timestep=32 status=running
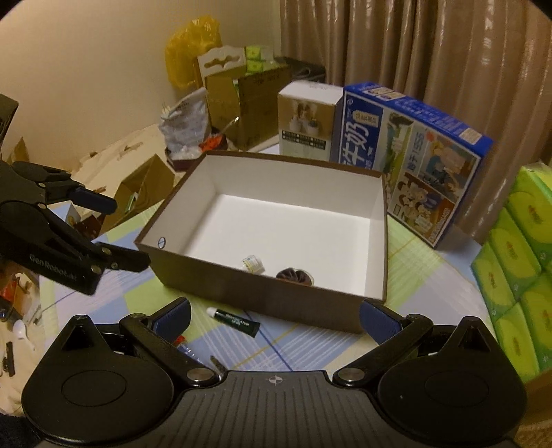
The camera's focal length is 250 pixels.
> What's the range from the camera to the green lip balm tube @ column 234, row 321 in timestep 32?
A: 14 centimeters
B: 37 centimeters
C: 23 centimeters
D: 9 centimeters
B
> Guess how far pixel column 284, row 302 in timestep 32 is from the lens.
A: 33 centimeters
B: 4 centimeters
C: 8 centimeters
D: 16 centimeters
A
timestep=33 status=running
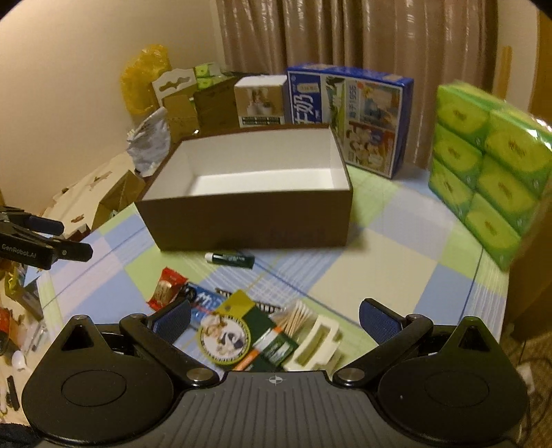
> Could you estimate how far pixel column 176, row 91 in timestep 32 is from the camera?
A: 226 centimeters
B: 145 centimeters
B
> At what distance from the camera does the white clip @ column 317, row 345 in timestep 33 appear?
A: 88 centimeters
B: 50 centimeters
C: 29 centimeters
C
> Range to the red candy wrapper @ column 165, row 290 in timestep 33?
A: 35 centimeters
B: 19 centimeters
A
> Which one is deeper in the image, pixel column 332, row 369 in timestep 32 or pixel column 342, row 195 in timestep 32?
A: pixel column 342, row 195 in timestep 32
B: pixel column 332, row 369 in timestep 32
A
